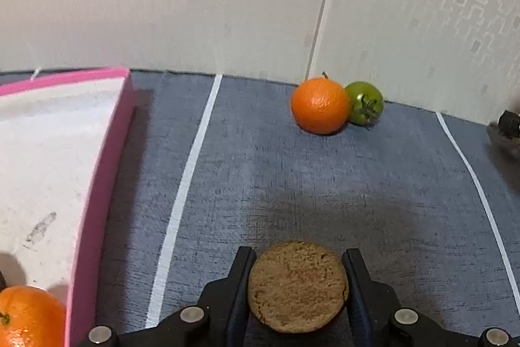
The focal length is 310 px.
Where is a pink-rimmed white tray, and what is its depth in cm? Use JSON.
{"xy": [43, 194], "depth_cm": 13.5}
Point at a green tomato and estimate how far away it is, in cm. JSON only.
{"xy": [366, 98], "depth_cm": 20.8}
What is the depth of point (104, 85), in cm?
18.0
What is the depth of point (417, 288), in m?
0.142
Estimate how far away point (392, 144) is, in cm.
22.0
